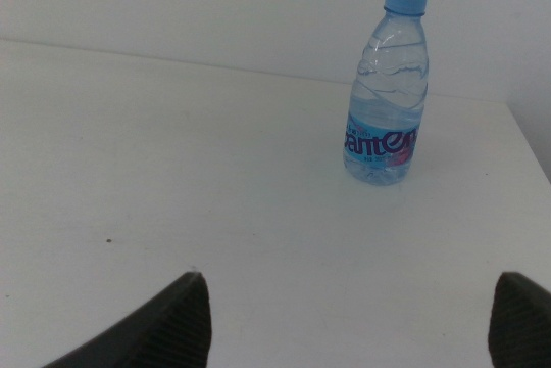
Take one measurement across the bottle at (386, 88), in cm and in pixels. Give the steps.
Physical size ≈ 6.2 cm
Opposite edges: (353, 83), (425, 96)
Size in pixels = √((425 - 353)² + (96 - 83)²) = 73 px
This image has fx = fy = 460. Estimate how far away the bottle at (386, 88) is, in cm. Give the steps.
Depth = focal length × physical size / size in pixels = 460 × 6.2 / 73 = 39.1 cm
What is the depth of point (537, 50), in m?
0.594
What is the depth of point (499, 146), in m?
0.525
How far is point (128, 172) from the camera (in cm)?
40.2
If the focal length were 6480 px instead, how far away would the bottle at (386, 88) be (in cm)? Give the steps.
Depth = focal length × physical size / size in pixels = 6480 × 6.2 / 73 = 550.4 cm
